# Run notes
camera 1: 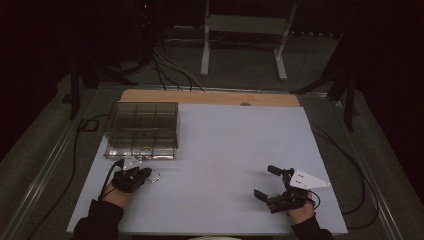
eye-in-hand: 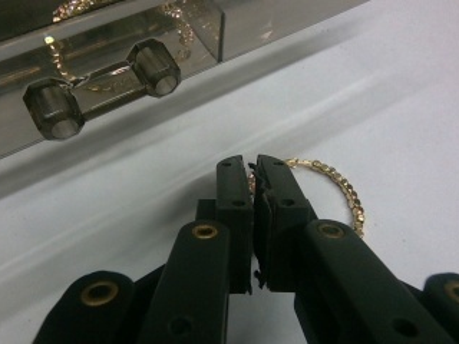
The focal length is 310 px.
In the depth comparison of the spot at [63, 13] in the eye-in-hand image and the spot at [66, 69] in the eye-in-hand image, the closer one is the spot at [66, 69] in the eye-in-hand image.
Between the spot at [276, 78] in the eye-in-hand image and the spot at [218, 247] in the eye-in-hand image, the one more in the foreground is the spot at [218, 247] in the eye-in-hand image.
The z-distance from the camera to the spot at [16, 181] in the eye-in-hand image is 0.12 m.
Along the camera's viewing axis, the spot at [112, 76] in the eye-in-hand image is 0.07 m out.
